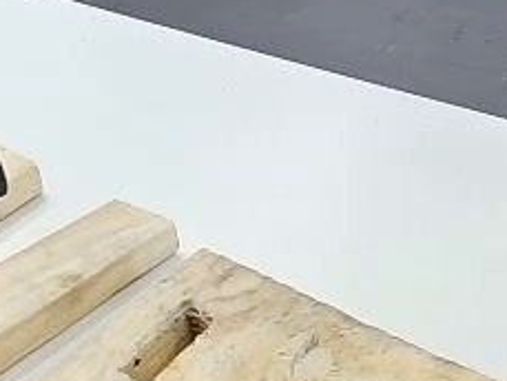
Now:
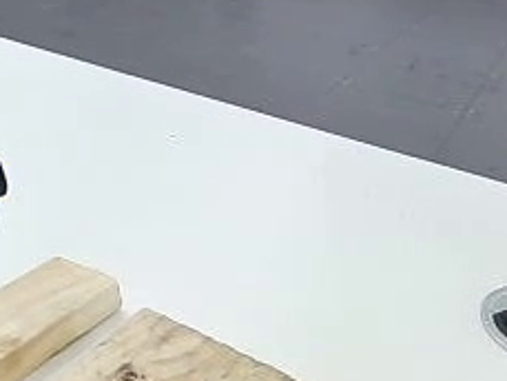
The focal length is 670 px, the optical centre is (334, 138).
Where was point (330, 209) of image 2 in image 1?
[385, 158]
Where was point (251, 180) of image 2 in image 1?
[304, 130]
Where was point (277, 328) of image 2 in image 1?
[335, 273]
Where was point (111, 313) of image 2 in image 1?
[171, 253]
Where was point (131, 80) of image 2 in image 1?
[182, 35]
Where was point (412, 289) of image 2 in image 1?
[472, 236]
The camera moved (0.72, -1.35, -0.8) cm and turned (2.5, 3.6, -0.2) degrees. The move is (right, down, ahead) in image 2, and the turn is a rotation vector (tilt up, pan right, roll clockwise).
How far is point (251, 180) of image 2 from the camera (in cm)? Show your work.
Same point in image 1: (304, 130)
Lens distortion: small
Corrected for the turn = (304, 130) rotated by (-2.5, -3.6, 0.2) degrees = (262, 159)
Disparity in y = 159 - 180 = -21 px
Pixels from centre = 159 - 138 = 21 px
Depth = (focal length · move down - pixels from centre · move ahead) / disparity = (670 · (-1.35) - 21 · (-0.8)) / (-21) = (-904.5 - (-16.8)) / (-21) = -887.7 / (-21) = 42.3 cm
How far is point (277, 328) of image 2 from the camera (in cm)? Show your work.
Same point in image 1: (335, 273)
Lens distortion: small
Corrected for the turn = (335, 273) rotated by (-2.5, -3.6, 0.2) degrees = (292, 304)
Disparity in y = 304 - 328 = -24 px
Pixels from centre = 304 - 138 = 166 px
Depth = (focal length · move down - pixels from centre · move ahead) / disparity = (670 · (-1.35) - 166 · (-0.8)) / (-24) = (-904.5 - (-132.8)) / (-24) = -771.7 / (-24) = 32.2 cm
